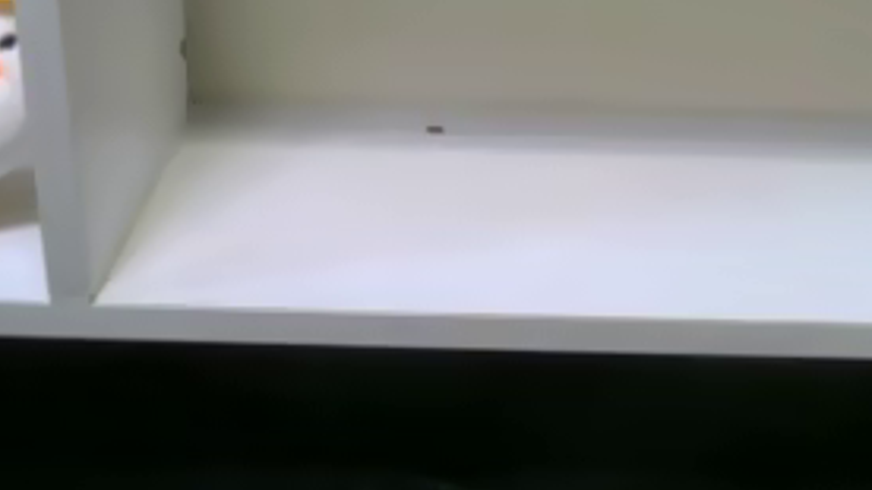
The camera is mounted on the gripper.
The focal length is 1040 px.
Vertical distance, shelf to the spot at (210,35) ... 0.029 m.
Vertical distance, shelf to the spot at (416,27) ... 0.036 m.
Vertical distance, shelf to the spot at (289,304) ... 0.000 m.
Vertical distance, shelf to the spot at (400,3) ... 0.046 m.
